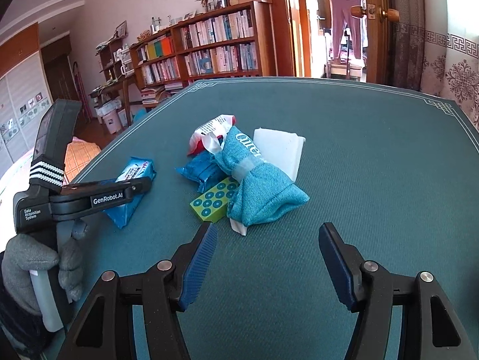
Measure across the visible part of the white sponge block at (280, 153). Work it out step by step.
Actual span ≈ 4.2 cm
Edges: (259, 149), (300, 158)
Span in pixels = √((300 - 259)² + (158 - 149)²) = 42 px
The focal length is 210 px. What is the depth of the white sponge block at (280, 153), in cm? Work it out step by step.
Depth = focal length × actual span / span in pixels = 210 × 4.2 / 42 = 21.0 cm
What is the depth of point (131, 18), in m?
1.540
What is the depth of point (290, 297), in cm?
13.0
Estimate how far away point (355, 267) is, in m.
0.074
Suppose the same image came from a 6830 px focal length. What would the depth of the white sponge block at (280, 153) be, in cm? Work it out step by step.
Depth = focal length × actual span / span in pixels = 6830 × 4.2 / 42 = 683.0 cm
